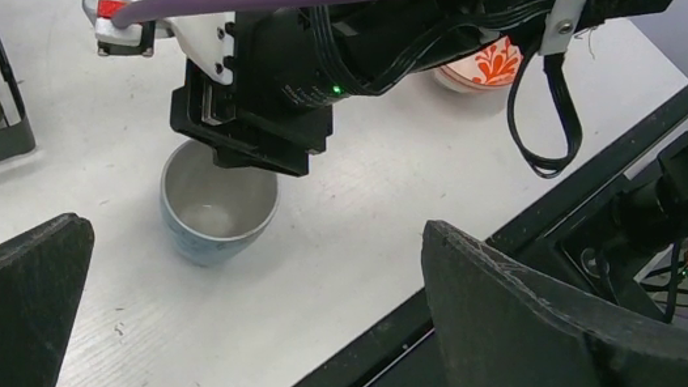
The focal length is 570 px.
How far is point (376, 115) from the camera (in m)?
0.576
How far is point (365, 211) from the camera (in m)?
0.525
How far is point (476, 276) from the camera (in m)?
0.107
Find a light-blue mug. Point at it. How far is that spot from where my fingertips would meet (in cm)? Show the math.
Where the fingertips would meet: pixel (253, 229), depth ~ 14.9 cm
Light-blue mug: pixel (220, 203), depth ~ 43.2 cm
Forward = object depth - fingertip depth = 43.2 - 14.9 = 28.3 cm
Right of the fingertips ~ -3.5 cm
Down from the fingertips ~ 1.2 cm
Distance = sqrt(forward**2 + right**2 + down**2) = sqrt(28.3**2 + (-3.5)**2 + 1.2**2) = 28.5 cm
